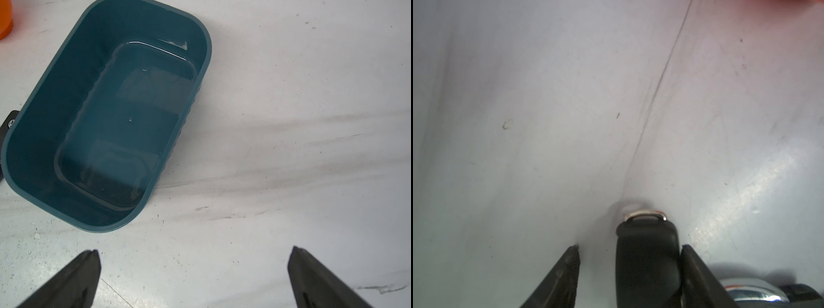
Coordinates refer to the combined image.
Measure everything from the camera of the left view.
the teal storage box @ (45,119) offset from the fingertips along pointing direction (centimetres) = 16
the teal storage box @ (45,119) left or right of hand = left
